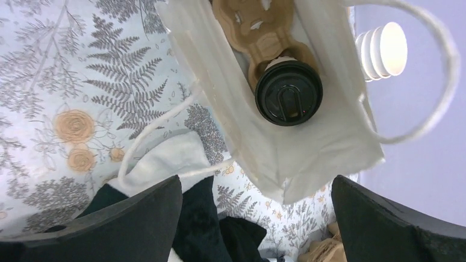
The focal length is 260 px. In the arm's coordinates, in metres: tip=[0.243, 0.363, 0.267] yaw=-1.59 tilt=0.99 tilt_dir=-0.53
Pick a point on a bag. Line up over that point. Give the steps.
Bag: pixel (291, 158)
Spot straight below the gripper: (149, 154)
Error right in the image ≈ 0.135 m
Error up in the image ≈ -0.003 m
Image right, in the arm's axes = (cos(yaw), sin(yaw)) = (cos(-1.59), sin(-1.59)) = (-0.019, -1.000)
Image up, in the arm's axes = (-sin(yaw), cos(yaw)) = (1.000, -0.019)
Move = error right × image right + error up × image up = 0.135 × (-0.019, -1.000) + (-0.003) × (1.000, -0.019) = (-0.006, -0.135) m
New position = tip + move = (0.243, 0.363) + (-0.006, -0.135) = (0.237, 0.228) m
Length of the move = √((-0.006)² + (-0.135)²) = 0.135 m
Lined up before moving (within 0.02 m)? 0.135 ≥ 0.02, so no
